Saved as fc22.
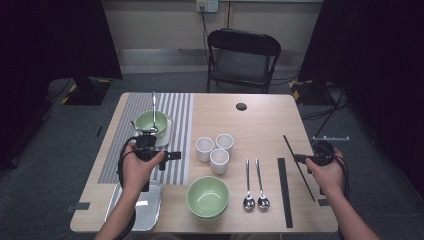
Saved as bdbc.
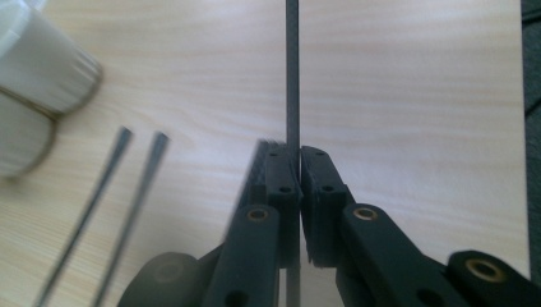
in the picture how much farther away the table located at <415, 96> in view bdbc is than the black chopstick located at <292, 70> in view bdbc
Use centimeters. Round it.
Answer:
6 centimetres.
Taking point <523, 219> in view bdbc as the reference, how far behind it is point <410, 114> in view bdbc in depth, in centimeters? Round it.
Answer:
About 3 centimetres further away.
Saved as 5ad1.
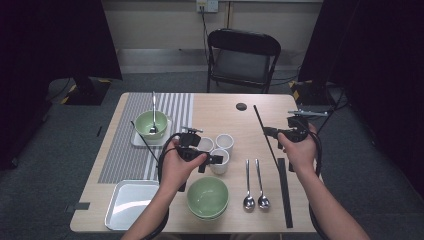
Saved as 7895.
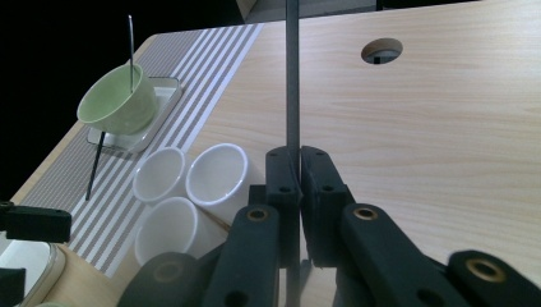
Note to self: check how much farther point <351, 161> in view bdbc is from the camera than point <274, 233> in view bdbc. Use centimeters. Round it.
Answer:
Estimated 10 centimetres.
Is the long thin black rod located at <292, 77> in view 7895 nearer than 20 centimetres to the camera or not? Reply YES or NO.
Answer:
YES
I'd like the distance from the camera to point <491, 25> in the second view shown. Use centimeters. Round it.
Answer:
17 centimetres, roughly.
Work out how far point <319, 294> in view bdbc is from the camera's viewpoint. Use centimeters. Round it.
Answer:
14 centimetres, roughly.
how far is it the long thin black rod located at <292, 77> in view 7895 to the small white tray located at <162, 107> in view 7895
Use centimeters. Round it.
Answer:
Close to 40 centimetres.
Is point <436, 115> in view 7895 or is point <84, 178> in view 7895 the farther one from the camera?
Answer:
I'd go with point <84, 178> in view 7895.
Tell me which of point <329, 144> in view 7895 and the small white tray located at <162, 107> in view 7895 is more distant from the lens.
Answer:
It would be the small white tray located at <162, 107> in view 7895.
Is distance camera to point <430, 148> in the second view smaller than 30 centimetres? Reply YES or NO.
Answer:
YES
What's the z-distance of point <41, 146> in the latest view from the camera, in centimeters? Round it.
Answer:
Close to 85 centimetres.
